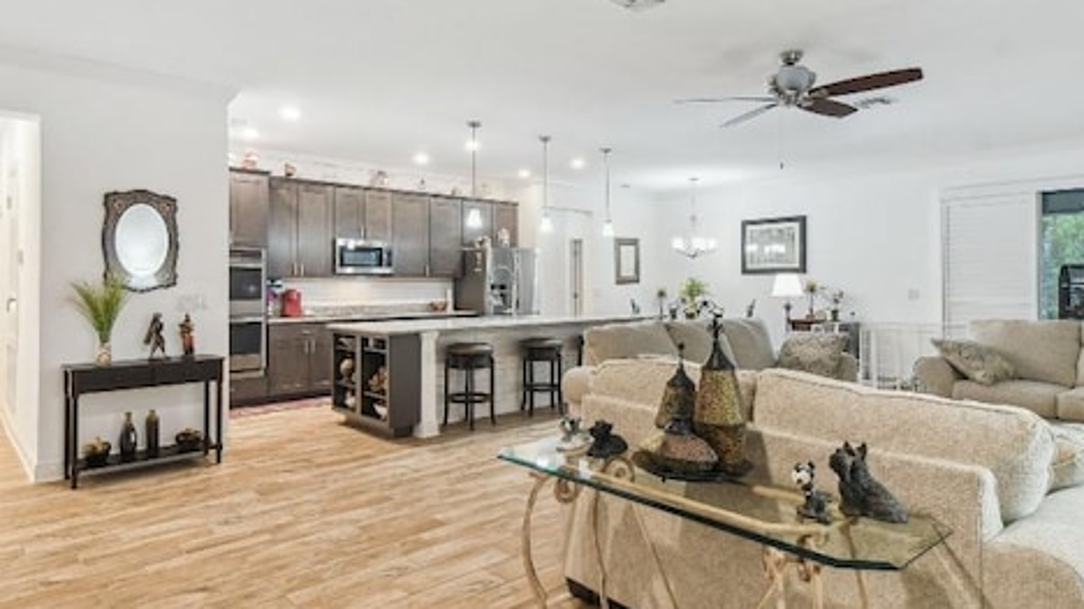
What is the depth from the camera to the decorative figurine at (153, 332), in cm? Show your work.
Opposite edges: (153, 313), (155, 357)
Physical span across the view ~ 31.0 cm
Apparent span = sqrt((155 - 153)**2 + (357 - 313)**2) = 44 px
Focal length ~ 690 px
Distance from the camera = focal length * physical span / apparent span = 690 * 31.0 / 44 = 486.1 cm
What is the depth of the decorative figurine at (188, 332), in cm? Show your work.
Opposite edges: (185, 313), (189, 357)
Physical span across the view ~ 31.3 cm
Apparent span = sqrt((189 - 185)**2 + (357 - 313)**2) = 44 px
Distance from the camera = focal length * physical span / apparent span = 690 * 31.3 / 44 = 490.8 cm
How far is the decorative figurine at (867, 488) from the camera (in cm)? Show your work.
Opposite edges: (842, 443), (891, 523)
Physical span across the view ~ 24.2 cm
Apparent span = sqrt((891 - 842)**2 + (523 - 443)**2) = 94 px
Distance from the camera = focal length * physical span / apparent span = 690 * 24.2 / 94 = 177.6 cm
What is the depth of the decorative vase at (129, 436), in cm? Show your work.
Opposite edges: (125, 411), (129, 461)
Physical span across the view ~ 33.7 cm
Apparent span = sqrt((129 - 125)**2 + (461 - 411)**2) = 50 px
Distance from the camera = focal length * physical span / apparent span = 690 * 33.7 / 50 = 465.1 cm
